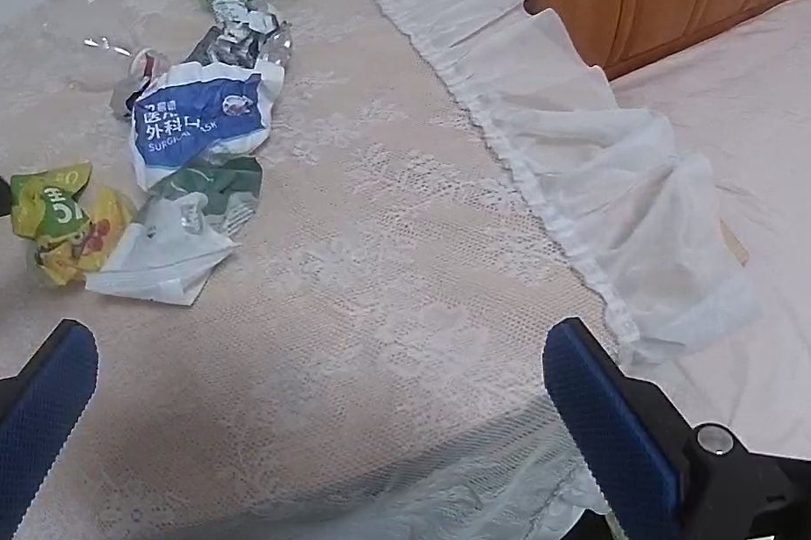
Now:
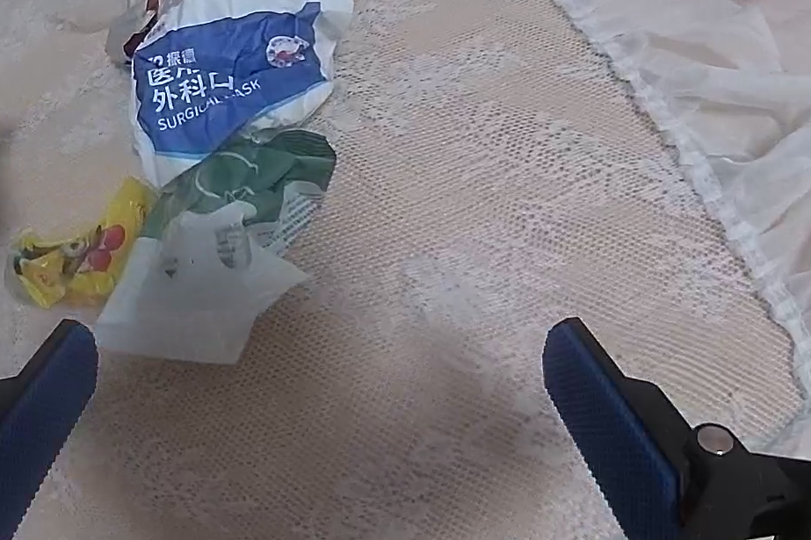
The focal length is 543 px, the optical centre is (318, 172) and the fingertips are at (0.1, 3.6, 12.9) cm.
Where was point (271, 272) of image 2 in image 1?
[218, 240]
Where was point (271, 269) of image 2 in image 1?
[216, 239]
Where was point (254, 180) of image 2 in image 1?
[209, 188]
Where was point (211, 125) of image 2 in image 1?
[183, 148]
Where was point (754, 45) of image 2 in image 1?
[592, 94]
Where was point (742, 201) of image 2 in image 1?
[562, 203]
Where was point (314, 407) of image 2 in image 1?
[240, 336]
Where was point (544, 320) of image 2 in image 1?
[401, 283]
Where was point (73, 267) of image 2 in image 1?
[78, 251]
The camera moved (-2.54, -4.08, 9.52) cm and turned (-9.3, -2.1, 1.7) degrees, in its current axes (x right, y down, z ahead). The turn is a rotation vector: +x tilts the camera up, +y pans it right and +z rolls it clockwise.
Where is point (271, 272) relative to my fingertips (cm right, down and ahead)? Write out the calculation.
Match in image 1: (218, 240)
Lens distortion: small
Without the rotation = (218, 240) rotated by (9.3, 2.1, -1.7) degrees = (240, 154)
Shift in y = 154 - 272 = -118 px
Pixels from centre = 154 - 172 = -18 px
Depth = (focal length × move down - pixels from centre × move ahead) / shift = (543 × (-4.08) - (-18) × 9.52) / (-118) = (-2215.44 - (-171.36)) / (-118) = -2044.08 / (-118) = 17.3 cm
Right of the camera = (x - centre x) × depth / focal length = (271 - 318) × 17.3 / 543 = -1.5 cm
Down from the camera = (y - centre y) × depth / focal length = (272 - 172) × 17.3 / 543 = 3.2 cm
Offset = (right, down, depth) - fingertips = (-1.5, 3.2, 17.3) - (0.1, 3.6, 12.9) = (-1.6, -0.4, 4.4) cm
Between the fingers? no
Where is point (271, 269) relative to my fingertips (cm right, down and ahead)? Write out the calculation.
Match in image 1: (216, 239)
Lens distortion: small
Without the rotation = (216, 239) rotated by (9.3, 2.1, -1.7) degrees = (238, 153)
Shift in y = 153 - 269 = -116 px
Pixels from centre = 153 - 172 = -19 px
Depth = (focal length × move down - pixels from centre × move ahead) / shift = (543 × (-4.08) - (-19) × 9.52) / (-116) = (-2215.44 - (-180.88)) / (-116) = -2034.56 / (-116) = 17.5 cm
Right of the camera = (x - centre x) × depth / focal length = (271 - 318) × 17.5 / 543 = -1.5 cm
Down from the camera = (y - centre y) × depth / focal length = (269 - 172) × 17.5 / 543 = 3.1 cm
Offset = (right, down, depth) - fingertips = (-1.5, 3.1, 17.5) - (0.1, 3.6, 12.9) = (-1.6, -0.5, 4.6) cm
Between the fingers? no
